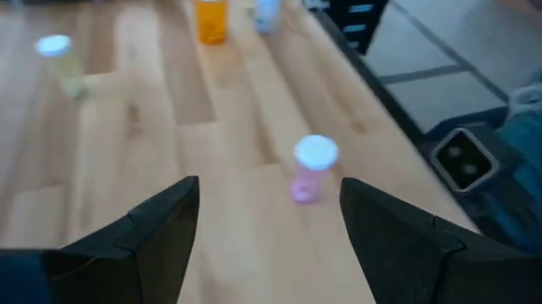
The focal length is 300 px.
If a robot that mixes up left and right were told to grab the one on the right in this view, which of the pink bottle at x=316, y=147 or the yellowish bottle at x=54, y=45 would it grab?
the yellowish bottle
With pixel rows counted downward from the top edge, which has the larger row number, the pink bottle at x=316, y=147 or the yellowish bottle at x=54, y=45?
the pink bottle
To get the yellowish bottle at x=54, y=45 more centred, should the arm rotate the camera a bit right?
no
